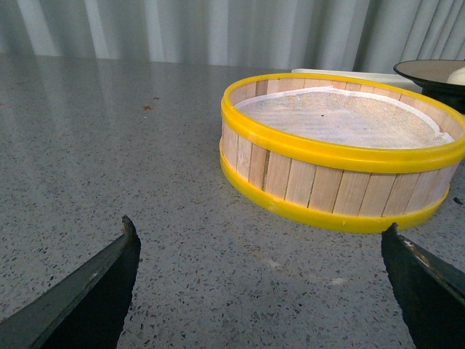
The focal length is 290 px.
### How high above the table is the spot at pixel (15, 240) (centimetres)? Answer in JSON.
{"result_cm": 0.0}

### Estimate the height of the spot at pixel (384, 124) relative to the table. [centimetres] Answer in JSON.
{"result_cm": 3.1}

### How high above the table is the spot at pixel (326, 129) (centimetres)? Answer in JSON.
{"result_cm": 2.9}

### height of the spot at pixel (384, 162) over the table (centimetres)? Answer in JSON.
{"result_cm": 5.9}

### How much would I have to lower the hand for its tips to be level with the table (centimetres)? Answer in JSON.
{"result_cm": 7.1}

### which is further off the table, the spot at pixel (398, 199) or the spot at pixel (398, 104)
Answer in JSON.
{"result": "spot at pixel (398, 104)"}

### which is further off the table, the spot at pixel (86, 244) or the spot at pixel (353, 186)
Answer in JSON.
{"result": "spot at pixel (353, 186)"}

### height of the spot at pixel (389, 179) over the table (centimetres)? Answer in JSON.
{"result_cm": 4.6}

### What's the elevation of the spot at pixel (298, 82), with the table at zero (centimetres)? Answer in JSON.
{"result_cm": 5.8}

